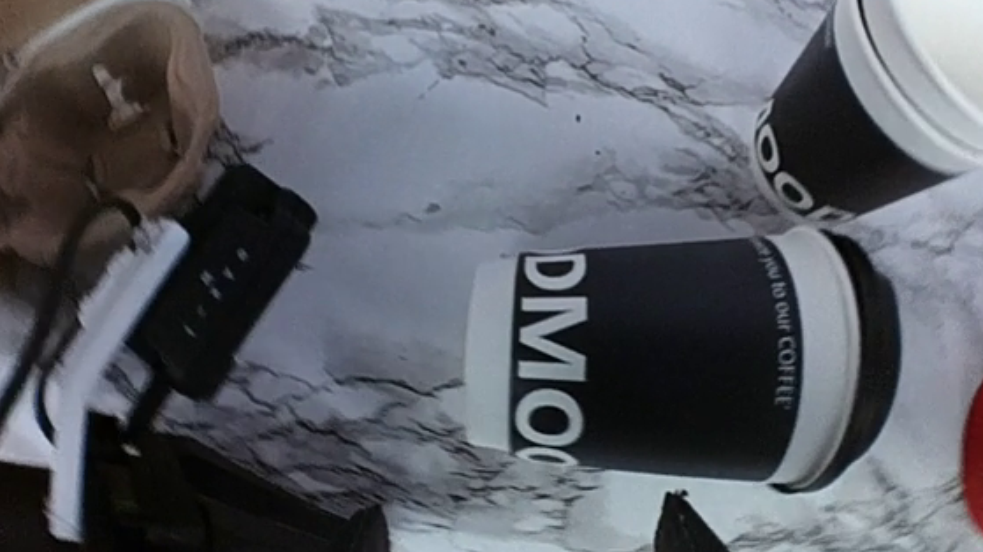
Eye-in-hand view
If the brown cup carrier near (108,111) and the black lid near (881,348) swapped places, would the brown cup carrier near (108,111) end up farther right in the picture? yes
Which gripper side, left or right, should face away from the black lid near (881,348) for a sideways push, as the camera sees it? left
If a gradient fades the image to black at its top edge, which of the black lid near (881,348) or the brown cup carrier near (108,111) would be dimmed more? the brown cup carrier
